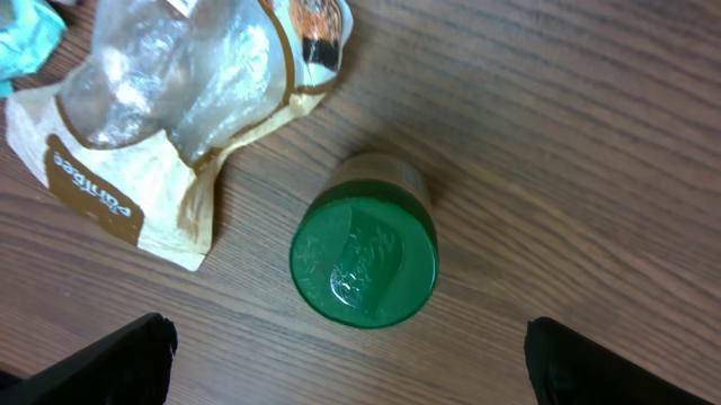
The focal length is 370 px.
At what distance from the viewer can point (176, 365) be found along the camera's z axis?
1.013 feet

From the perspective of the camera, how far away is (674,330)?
0.240 meters

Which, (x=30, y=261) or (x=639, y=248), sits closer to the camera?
(x=639, y=248)

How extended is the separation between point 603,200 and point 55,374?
255mm

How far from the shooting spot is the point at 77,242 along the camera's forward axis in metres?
0.278

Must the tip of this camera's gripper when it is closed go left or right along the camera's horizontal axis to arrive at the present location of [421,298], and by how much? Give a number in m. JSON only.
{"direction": "right", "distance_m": 0.028}

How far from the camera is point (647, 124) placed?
200 mm

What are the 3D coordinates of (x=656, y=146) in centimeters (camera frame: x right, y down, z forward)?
(16.8, -3.0, 20.4)

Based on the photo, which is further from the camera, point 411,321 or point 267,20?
point 411,321

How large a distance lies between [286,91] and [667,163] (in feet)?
0.712

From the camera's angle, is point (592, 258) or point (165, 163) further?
point (592, 258)

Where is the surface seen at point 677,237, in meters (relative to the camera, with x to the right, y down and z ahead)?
(0.194, 0.023, 0.219)

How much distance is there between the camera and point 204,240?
240 millimetres

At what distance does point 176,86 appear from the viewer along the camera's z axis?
0.187m

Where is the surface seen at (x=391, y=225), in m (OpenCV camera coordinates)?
(0.014, 0.010, 0.150)

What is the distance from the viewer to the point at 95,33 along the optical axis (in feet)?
0.633

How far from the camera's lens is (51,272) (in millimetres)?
292

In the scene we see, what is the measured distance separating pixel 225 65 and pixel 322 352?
0.708 ft

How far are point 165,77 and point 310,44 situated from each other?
0.077 m

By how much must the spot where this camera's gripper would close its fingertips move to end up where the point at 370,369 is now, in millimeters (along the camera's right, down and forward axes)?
(10, 97, 189)

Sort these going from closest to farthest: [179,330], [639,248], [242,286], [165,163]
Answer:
[165,163] < [639,248] < [242,286] < [179,330]

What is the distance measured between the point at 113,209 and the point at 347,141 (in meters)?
0.152

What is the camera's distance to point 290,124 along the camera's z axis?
0.226 metres

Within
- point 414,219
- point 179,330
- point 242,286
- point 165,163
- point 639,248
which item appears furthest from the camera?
point 179,330

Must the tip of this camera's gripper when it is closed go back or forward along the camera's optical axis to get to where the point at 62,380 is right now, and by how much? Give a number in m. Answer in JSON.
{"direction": "back", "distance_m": 0.033}

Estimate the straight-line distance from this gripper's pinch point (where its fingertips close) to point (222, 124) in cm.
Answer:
13.9

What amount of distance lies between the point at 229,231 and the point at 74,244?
5.13 inches
